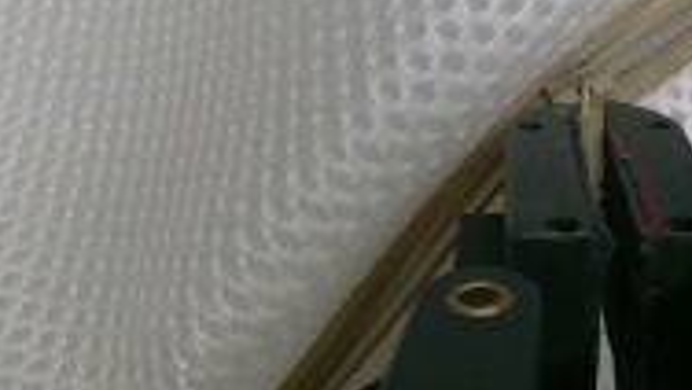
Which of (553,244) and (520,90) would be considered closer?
(553,244)

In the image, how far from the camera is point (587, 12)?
0.397 feet

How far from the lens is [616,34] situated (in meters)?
0.119

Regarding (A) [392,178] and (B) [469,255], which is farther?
(A) [392,178]

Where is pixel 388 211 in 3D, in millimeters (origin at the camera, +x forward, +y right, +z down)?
(123, 7, 2)

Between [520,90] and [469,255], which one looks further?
[520,90]

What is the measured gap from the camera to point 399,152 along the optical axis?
123 mm

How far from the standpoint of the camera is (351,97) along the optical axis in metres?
0.134

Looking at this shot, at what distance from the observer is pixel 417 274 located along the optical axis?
121mm

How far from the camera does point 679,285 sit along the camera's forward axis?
0.235 feet

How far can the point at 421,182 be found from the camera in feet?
0.406

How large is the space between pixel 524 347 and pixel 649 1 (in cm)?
8.1

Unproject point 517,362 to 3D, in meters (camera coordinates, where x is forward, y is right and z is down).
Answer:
(0.062, 0.013, 0.013)

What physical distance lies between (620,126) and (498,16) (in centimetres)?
4.0

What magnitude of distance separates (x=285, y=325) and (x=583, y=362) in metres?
0.059

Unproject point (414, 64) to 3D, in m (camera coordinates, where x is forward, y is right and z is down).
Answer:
(0.126, 0.011, -0.021)

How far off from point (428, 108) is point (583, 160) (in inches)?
1.38

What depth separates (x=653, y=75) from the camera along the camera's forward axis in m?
0.123

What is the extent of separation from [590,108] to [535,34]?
14 mm

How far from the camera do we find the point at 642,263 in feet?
0.242

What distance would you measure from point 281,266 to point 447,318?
0.065 meters
